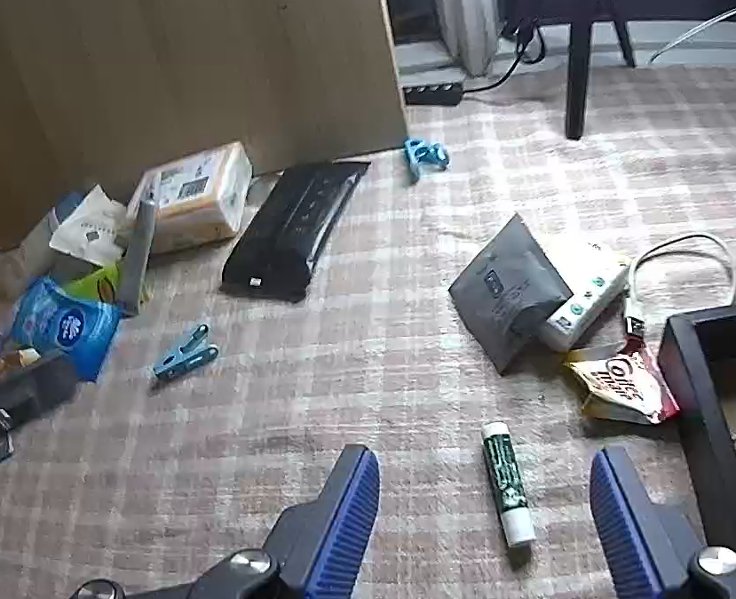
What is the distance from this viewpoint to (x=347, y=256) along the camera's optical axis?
421 millimetres

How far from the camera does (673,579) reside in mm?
63

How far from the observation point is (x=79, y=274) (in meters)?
0.460

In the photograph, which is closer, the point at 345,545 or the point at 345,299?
the point at 345,545

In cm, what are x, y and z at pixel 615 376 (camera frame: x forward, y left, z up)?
(29.9, -14.6, -4.6)

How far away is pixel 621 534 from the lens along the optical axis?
82 mm

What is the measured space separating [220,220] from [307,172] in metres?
0.087

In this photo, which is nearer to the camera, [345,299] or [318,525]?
[318,525]

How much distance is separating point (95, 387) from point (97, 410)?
23mm

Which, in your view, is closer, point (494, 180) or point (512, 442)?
point (512, 442)

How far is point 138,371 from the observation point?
410 millimetres

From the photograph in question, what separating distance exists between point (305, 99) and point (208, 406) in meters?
0.269

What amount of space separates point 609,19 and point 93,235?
0.573 m

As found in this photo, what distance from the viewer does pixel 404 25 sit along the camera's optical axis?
54.8 centimetres

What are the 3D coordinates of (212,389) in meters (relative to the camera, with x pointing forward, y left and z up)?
(0.379, 0.113, -0.063)

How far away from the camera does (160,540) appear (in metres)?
0.318

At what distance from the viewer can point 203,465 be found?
343mm

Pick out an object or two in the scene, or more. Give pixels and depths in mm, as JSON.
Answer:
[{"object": "cylindrical glue stick", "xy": [507, 492], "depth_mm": 265}]
